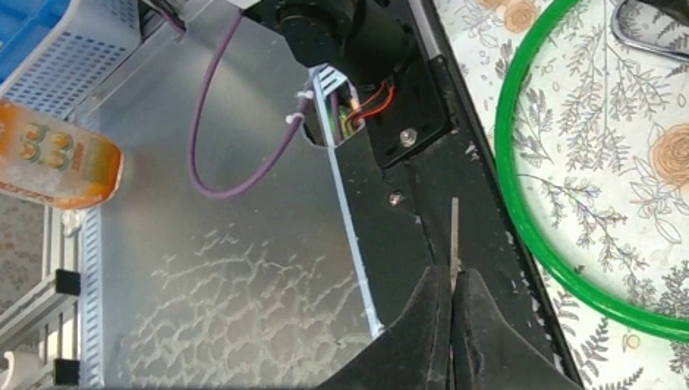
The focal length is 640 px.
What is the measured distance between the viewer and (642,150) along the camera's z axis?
37.2 centimetres

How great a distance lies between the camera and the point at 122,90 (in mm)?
858

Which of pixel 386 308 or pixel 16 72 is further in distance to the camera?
pixel 16 72

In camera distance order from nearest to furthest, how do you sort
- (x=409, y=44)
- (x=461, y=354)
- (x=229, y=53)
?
1. (x=461, y=354)
2. (x=409, y=44)
3. (x=229, y=53)

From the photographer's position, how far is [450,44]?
0.508m

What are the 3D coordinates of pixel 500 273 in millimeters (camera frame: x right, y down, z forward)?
(105, 53, 414)

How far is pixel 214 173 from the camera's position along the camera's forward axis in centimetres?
66.8

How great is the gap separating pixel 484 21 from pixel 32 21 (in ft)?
1.832

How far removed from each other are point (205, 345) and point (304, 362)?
0.415 feet

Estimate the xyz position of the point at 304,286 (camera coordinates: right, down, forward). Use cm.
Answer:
(-3.0, 7.5, 53.2)

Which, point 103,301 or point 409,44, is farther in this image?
point 103,301

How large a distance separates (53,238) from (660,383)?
745 mm

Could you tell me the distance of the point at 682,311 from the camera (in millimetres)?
328

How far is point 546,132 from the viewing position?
423mm

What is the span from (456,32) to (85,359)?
1.692ft

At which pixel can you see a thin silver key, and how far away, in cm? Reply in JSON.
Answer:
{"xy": [453, 232], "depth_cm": 40.3}

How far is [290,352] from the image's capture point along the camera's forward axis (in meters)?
0.520

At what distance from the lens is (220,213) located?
0.640 m
